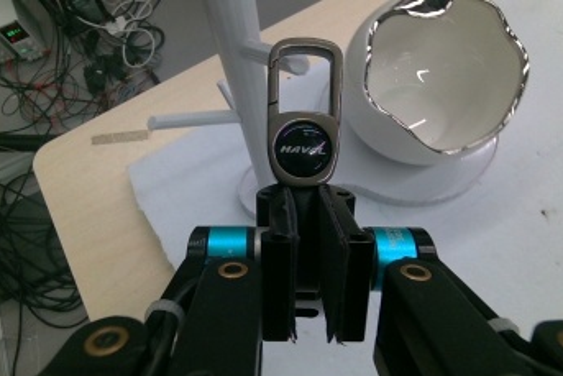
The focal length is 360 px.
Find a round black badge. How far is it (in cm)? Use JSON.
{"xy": [302, 146], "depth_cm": 12.1}
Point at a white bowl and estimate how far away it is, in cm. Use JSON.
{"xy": [437, 58], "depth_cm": 31.8}
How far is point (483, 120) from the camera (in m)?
0.29
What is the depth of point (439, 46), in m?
0.31
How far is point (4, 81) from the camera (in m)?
1.29
